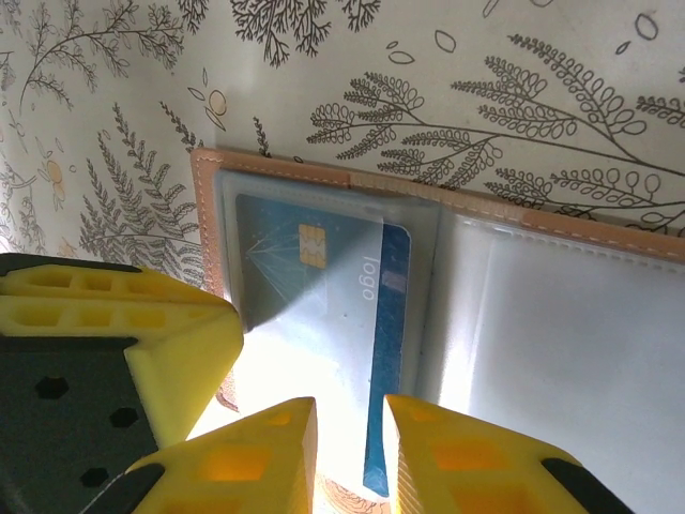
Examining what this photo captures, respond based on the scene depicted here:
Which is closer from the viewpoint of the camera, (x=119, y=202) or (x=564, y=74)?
(x=564, y=74)

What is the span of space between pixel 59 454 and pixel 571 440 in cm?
11.8

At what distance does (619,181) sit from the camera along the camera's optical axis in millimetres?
78

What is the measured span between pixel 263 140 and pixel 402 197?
0.157 feet

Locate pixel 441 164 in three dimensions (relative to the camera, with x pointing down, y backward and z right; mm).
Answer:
(-21, -95, 22)

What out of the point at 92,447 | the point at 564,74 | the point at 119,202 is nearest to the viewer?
the point at 564,74

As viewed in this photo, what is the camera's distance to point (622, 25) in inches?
2.76

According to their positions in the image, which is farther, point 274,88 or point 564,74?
point 274,88

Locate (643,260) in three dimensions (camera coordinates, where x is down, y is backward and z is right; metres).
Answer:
(0.001, -0.078, 0.056)

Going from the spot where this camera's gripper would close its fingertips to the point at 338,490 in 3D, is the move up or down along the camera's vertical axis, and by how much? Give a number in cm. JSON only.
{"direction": "down", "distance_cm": 5.4}

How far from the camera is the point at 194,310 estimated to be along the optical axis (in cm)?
12.1

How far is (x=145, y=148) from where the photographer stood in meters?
0.154

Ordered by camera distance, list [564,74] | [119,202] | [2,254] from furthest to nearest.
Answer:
[119,202] > [2,254] > [564,74]

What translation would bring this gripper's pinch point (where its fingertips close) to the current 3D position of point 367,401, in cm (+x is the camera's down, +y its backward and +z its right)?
(0.5, -2.6, 0.5)

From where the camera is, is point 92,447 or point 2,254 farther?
point 2,254

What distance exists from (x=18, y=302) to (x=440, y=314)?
104 mm

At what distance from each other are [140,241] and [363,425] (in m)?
0.122

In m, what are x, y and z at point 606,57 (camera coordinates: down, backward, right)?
(-0.035, -0.073, 0.046)

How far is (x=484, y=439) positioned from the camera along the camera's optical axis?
7.0 centimetres

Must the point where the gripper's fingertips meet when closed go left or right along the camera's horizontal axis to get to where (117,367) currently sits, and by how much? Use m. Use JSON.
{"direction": "left", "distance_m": 0.054}

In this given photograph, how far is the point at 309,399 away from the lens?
0.088m

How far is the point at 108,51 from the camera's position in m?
0.148

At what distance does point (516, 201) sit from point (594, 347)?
34 millimetres

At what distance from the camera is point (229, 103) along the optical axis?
0.124 m

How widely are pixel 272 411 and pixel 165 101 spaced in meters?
0.111

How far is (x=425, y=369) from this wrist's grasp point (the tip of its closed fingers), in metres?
0.027

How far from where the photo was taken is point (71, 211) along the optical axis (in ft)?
0.673
